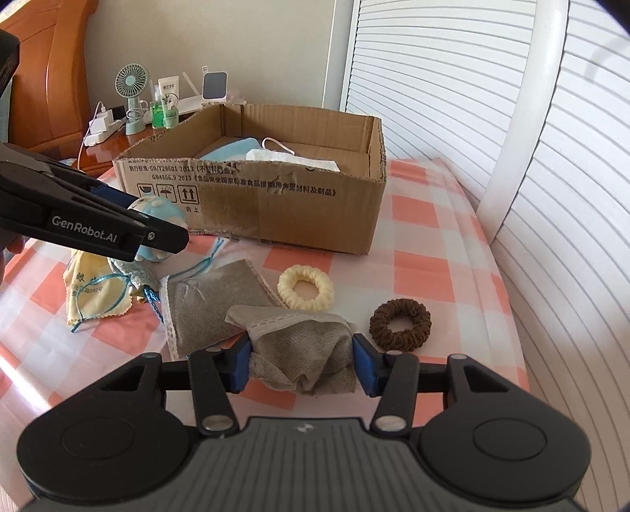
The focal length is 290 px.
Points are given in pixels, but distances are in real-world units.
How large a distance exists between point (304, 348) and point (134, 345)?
136mm

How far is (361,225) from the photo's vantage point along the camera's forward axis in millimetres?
235

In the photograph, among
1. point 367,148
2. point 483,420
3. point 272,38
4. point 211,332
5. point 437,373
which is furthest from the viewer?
point 272,38

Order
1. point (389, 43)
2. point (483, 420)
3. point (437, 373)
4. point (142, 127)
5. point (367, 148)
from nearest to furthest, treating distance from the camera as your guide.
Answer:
point (483, 420) → point (437, 373) → point (367, 148) → point (389, 43) → point (142, 127)

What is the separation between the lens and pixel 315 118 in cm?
40.5

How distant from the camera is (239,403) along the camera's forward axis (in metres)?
0.162

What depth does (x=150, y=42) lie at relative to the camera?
0.631 meters

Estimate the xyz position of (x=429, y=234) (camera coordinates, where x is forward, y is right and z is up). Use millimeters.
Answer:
(299, 132, 39)

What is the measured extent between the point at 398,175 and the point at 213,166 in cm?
28.0

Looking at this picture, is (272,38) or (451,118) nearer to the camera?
(451,118)

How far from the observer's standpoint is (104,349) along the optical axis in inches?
6.83

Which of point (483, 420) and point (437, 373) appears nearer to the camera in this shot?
point (483, 420)

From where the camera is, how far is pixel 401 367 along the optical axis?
8.2cm

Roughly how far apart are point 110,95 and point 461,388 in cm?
116.7

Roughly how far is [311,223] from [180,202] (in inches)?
4.83

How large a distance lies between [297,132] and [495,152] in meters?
0.311

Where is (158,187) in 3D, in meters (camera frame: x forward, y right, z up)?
(0.239, -0.139, 0.077)

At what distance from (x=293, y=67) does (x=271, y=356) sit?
39.78 inches

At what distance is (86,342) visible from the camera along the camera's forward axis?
174 mm

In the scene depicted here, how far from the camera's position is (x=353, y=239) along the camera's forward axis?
248 millimetres

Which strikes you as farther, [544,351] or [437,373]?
[544,351]

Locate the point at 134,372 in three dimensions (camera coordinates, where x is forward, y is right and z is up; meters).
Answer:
(0.075, -0.054, -0.032)

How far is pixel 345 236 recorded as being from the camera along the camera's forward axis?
0.247 metres
